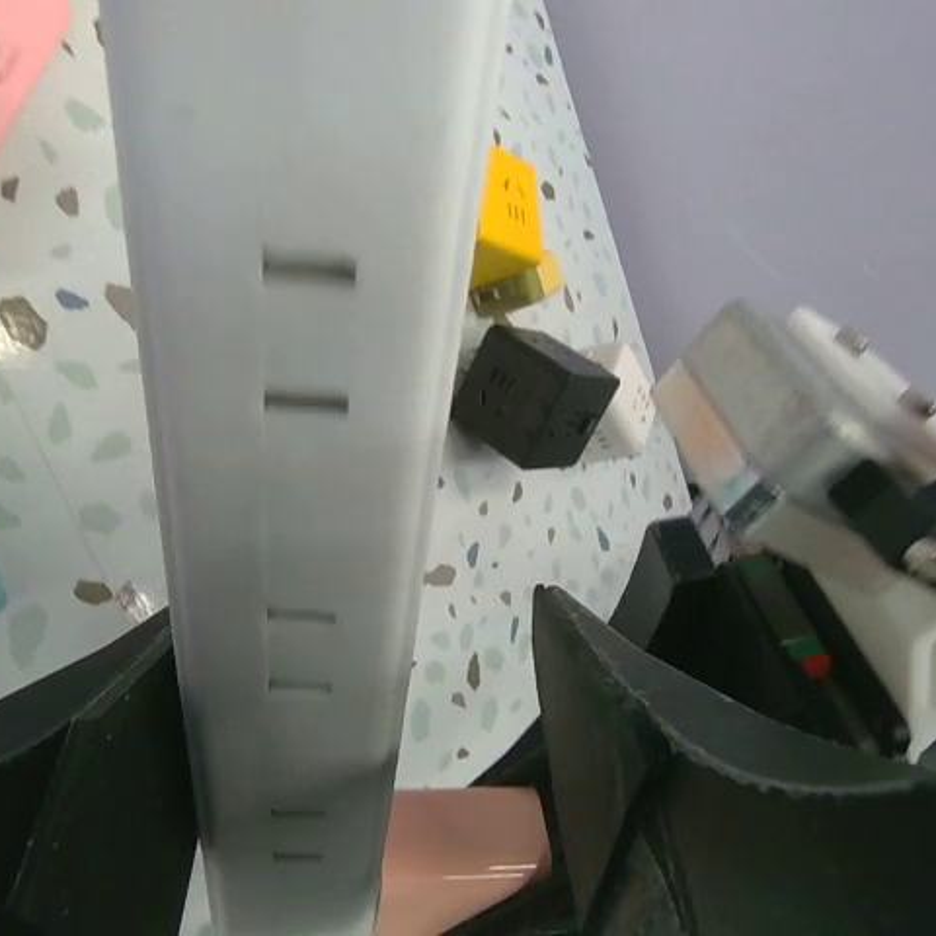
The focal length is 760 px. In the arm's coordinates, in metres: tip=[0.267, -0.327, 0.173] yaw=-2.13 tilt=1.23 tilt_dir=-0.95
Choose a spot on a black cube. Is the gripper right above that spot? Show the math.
Black cube: pixel (531, 398)
Going straight down, the gripper lands at: (40, 616)
Offset right in the picture ≈ 0.219 m
Offset up in the picture ≈ 0.118 m
Picture right, in the arm's axes = (cos(yaw), sin(yaw)) = (cos(-2.13), sin(-2.13)) = (-0.531, -0.848)
Picture up, in the arm's axes = (-sin(yaw), cos(yaw)) = (0.848, -0.531)
Move = offset right × picture right + offset up × picture up = 0.219 × (-0.531, -0.848) + 0.118 × (0.848, -0.531) = (-0.016, -0.248) m
Target = tip + move = (0.267, -0.327) + (-0.016, -0.248) = (0.251, -0.575) m
Length of the move = √((-0.016)² + (-0.248)²) = 0.249 m
Lined up (within 0.02 m)? 0.249 ≥ 0.02, so no
